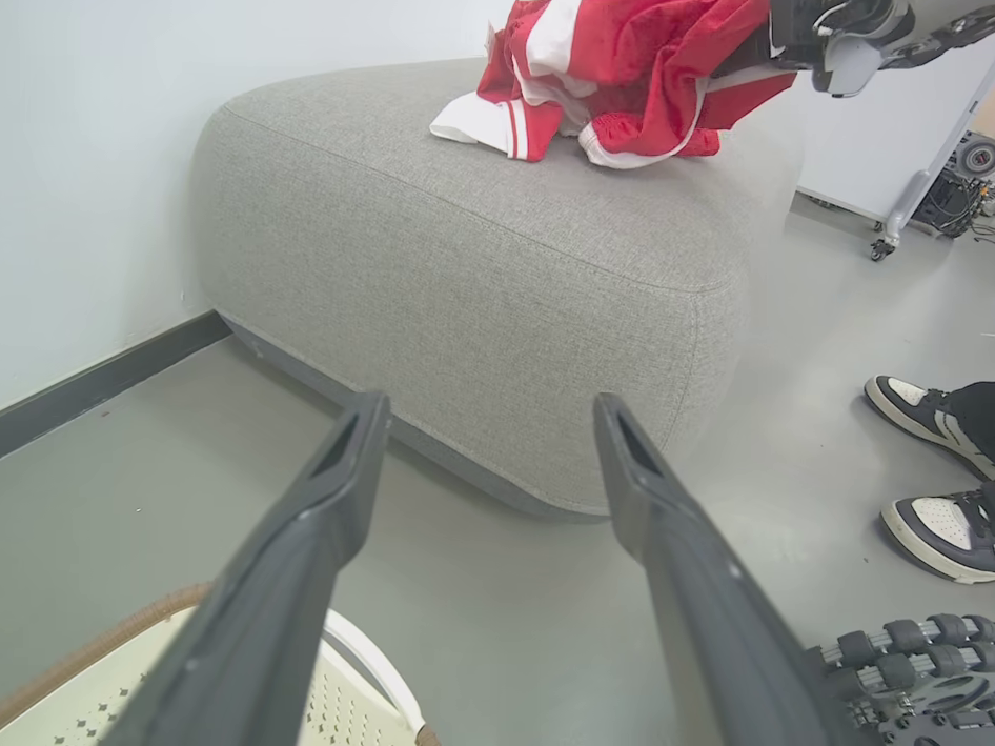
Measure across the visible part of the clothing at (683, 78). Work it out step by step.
True span ≈ 25.6 cm
Endpoints: (482, 78), (793, 78)
Apparent span = 793 - 482 = 311 px
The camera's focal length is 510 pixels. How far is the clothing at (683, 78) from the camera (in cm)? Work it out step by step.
Distance from the camera = focal length * true span / apparent span = 510 * 25.6 / 311 = 42.0 cm
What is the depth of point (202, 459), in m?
0.548
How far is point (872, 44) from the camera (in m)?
0.306
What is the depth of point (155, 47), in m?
0.454
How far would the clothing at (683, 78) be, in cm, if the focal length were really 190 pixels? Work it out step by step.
Distance from the camera = focal length * true span / apparent span = 190 * 25.6 / 311 = 15.6 cm
